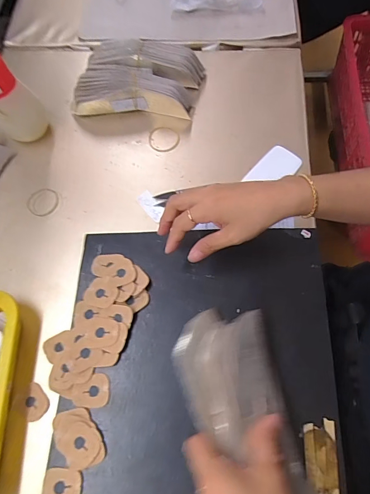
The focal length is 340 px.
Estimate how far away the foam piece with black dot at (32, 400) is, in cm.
39.0
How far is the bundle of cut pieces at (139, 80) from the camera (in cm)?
53.9
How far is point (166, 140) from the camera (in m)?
0.53
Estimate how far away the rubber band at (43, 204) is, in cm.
49.2
